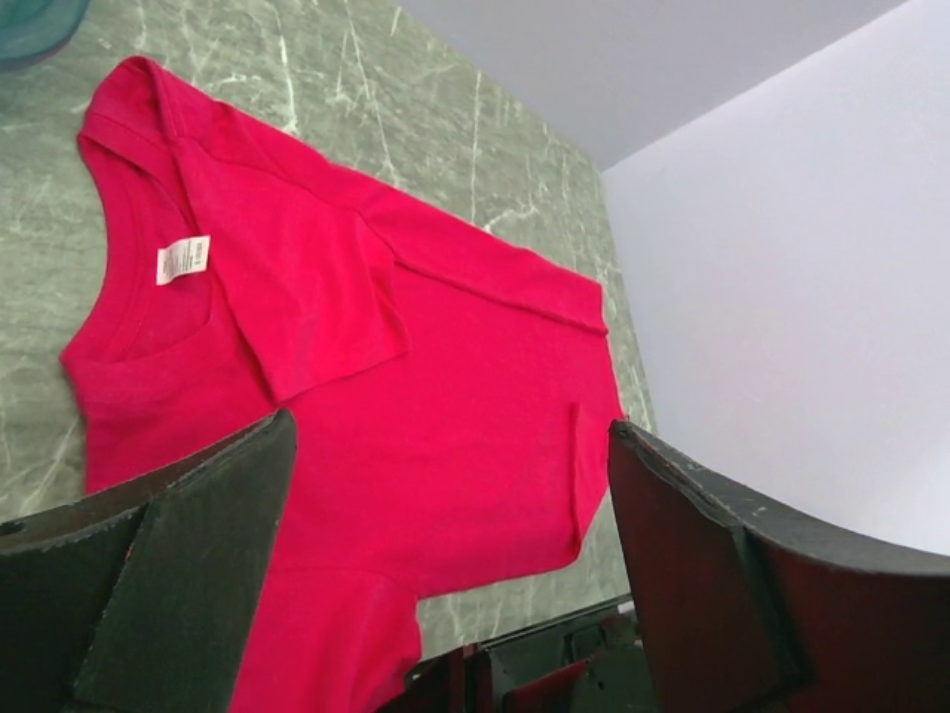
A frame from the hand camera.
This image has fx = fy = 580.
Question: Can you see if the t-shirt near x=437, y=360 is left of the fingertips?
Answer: Yep

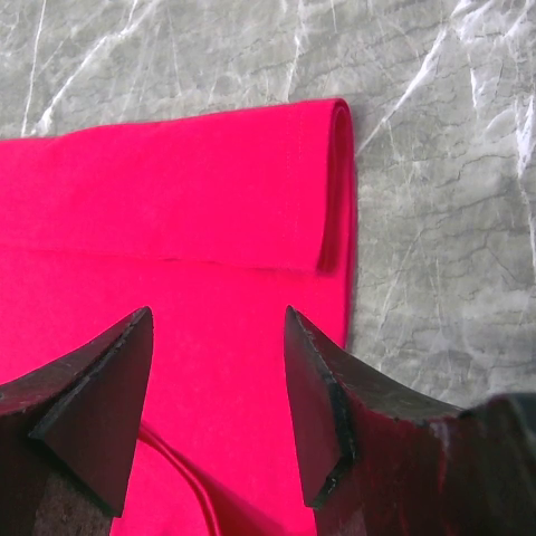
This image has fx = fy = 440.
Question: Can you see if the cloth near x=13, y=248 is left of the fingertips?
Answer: Yep

